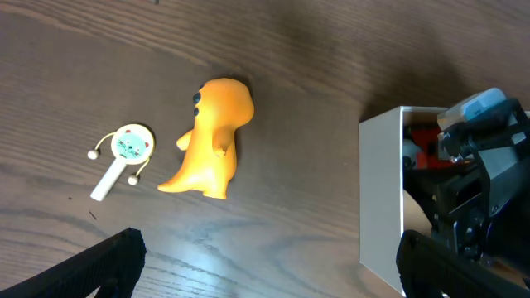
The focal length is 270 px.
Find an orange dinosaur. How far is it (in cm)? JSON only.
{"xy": [210, 141], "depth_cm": 28.6}
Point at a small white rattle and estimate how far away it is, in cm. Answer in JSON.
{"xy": [124, 151], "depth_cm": 32.9}
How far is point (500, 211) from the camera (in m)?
0.193
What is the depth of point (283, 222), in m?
0.349
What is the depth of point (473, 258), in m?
0.204
